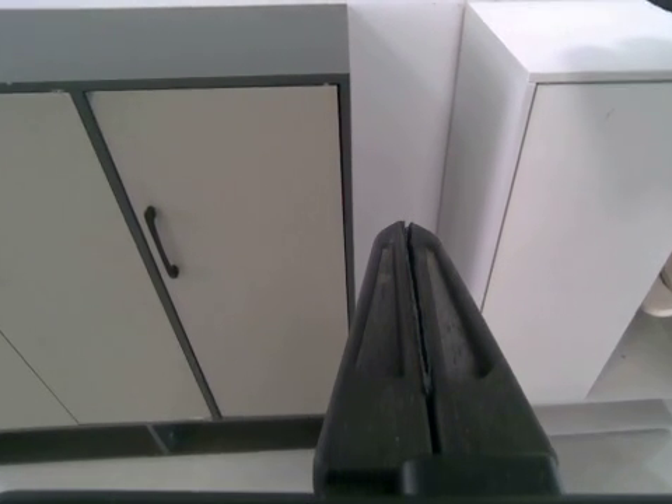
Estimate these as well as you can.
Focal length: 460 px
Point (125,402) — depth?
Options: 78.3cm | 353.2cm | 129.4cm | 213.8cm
78.3cm
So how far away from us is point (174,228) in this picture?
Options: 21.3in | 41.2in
21.3in
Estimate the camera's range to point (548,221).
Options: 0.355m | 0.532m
0.532m
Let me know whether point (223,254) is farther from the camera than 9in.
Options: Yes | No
Yes
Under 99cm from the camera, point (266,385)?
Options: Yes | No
Yes
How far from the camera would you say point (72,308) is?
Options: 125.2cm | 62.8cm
62.8cm
